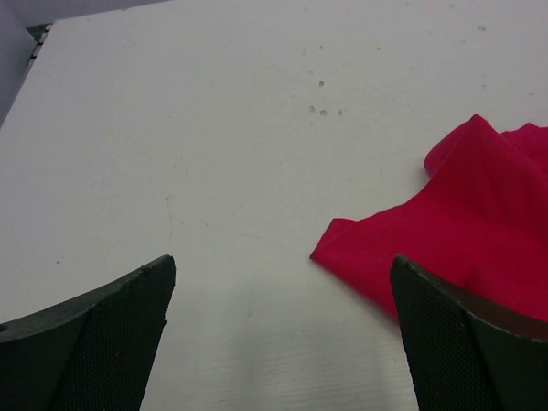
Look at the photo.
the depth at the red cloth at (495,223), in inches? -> From the lens, the red cloth is about 8.3 inches away.
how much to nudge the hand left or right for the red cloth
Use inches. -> Measured left/right from the fingertips, the red cloth sits 4.9 inches right.
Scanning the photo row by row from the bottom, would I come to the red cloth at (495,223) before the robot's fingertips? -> No.
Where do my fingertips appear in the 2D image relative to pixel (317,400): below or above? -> In the 2D image, the fingertips are above pixel (317,400).
